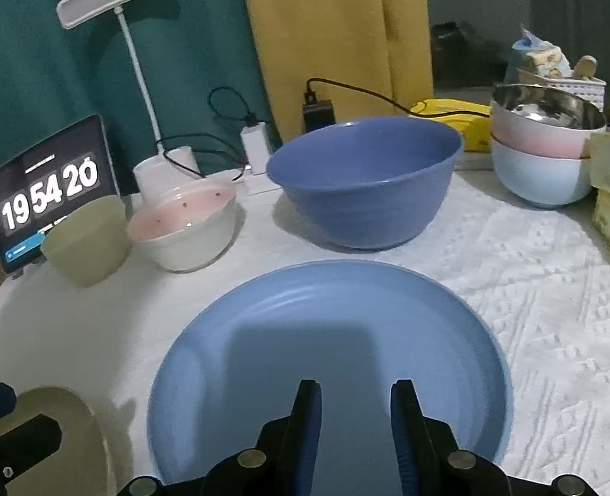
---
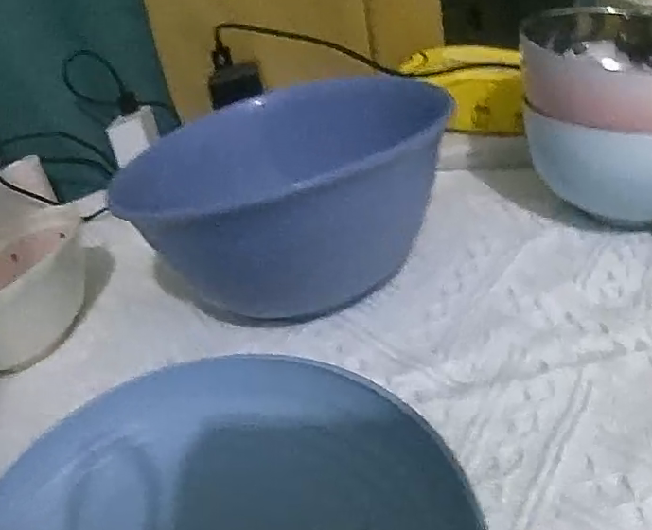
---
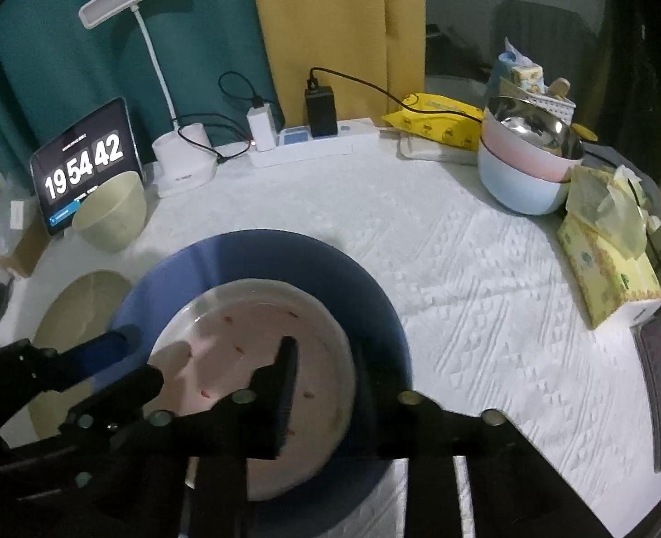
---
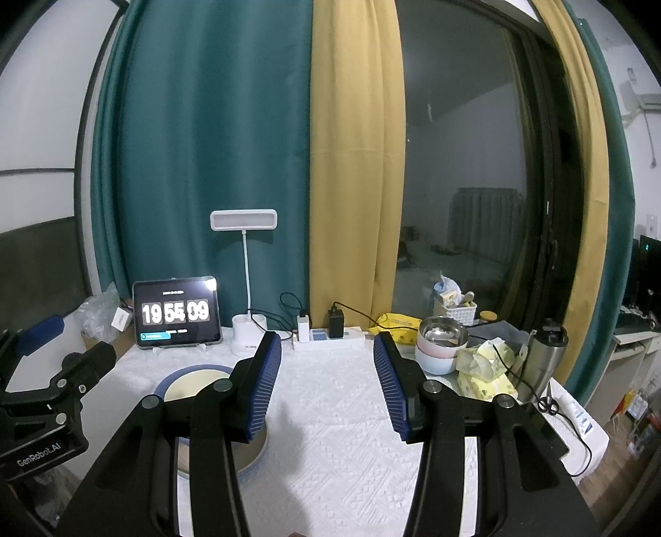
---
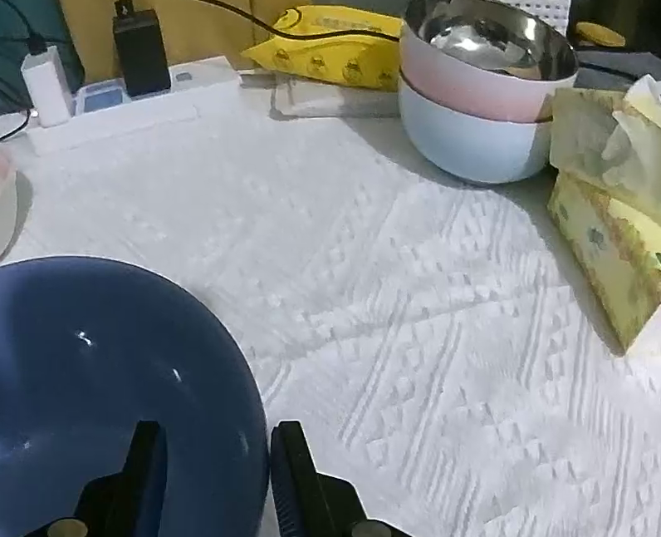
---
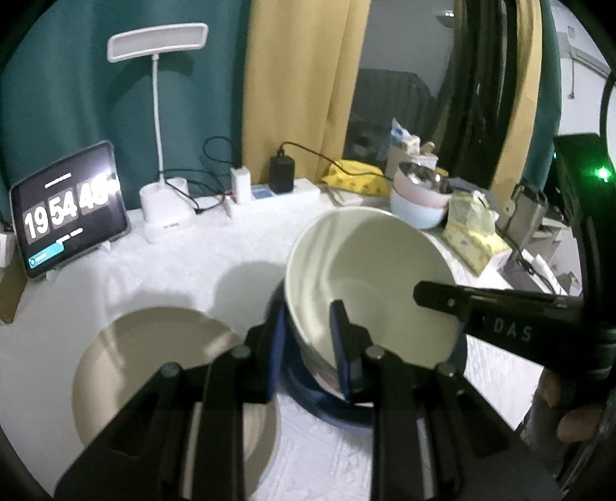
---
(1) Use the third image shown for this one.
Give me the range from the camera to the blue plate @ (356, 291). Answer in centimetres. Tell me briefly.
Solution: The camera is 13.6 cm from the blue plate @ (356, 291).
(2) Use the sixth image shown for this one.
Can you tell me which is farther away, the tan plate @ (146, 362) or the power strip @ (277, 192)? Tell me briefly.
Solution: the power strip
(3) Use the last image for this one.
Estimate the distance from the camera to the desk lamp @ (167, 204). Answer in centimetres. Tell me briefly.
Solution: It's about 35.6 cm away.
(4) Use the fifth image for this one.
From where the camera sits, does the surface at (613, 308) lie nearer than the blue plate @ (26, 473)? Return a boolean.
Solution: false
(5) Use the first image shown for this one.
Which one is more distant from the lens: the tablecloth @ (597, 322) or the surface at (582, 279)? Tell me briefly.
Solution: The surface at (582, 279).
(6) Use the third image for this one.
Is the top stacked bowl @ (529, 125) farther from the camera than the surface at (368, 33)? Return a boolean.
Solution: false
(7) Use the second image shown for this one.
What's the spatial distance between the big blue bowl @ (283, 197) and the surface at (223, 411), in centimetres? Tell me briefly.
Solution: My estimate is 8.3 cm.
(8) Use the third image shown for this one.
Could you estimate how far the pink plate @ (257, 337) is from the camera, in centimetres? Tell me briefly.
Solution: Approximately 16.7 cm.
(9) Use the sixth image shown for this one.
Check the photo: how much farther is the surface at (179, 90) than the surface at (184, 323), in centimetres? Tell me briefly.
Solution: Roughly 9.3 cm farther from the camera.
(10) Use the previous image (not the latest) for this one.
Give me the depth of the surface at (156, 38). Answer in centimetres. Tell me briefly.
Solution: Maybe 36.7 cm.
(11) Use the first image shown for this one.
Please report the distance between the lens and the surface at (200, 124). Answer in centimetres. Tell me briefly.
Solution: Roughly 50.6 cm from the viewpoint.
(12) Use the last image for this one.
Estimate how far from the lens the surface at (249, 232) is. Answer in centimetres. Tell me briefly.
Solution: The surface at (249, 232) sits about 38.7 cm away.
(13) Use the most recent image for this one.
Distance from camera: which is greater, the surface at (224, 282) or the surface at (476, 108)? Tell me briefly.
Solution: I think the surface at (476, 108).
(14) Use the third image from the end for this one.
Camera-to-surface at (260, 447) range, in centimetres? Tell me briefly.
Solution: About 30.5 cm.
